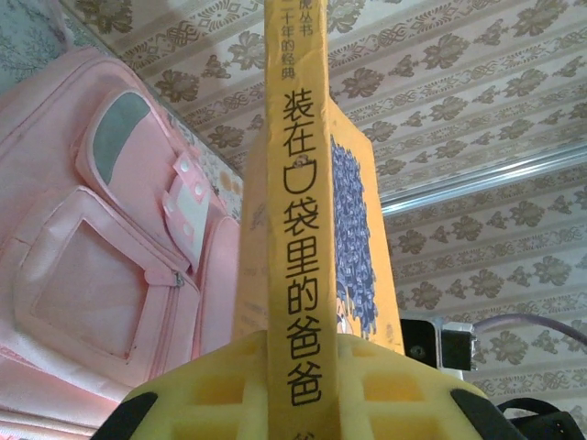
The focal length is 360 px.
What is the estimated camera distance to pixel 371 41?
53.7cm

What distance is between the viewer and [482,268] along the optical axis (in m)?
0.832

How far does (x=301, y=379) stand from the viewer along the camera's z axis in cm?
6.4

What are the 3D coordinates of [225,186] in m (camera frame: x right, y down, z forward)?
(-0.135, -0.065, 0.678)

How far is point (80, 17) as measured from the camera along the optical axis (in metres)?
0.456

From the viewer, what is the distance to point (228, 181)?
69.6cm

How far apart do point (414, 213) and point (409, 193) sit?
0.174ft

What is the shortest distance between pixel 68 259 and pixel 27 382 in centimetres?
7.0

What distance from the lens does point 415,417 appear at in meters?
0.058

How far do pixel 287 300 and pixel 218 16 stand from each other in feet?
1.687

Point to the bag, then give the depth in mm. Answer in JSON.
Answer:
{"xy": [101, 275], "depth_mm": 241}

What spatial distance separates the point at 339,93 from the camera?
62.6 centimetres

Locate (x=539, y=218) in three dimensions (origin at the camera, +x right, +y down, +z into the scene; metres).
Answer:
(0.567, -0.005, 0.825)

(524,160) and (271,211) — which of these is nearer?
(271,211)

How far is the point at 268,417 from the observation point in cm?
6.2

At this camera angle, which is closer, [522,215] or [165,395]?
[165,395]

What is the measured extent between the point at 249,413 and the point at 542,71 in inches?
30.49

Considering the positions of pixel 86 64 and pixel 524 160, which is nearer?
pixel 86 64
